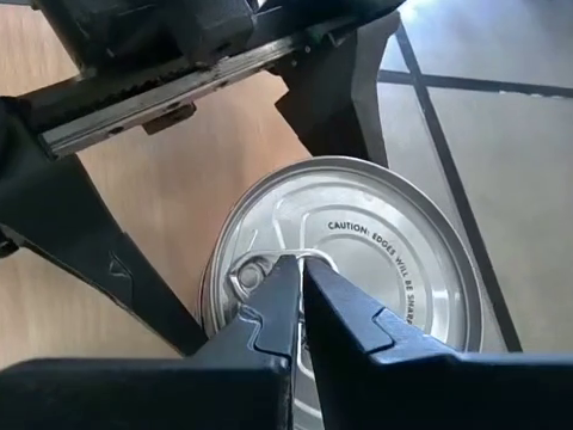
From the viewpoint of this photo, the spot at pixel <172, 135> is 18 cm away.
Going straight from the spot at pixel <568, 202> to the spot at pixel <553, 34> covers 113 cm.
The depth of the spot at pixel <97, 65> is 10 cm.
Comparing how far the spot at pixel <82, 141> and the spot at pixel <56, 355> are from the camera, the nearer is the spot at pixel <82, 141>.
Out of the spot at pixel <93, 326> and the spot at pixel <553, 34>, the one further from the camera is the spot at pixel <553, 34>.
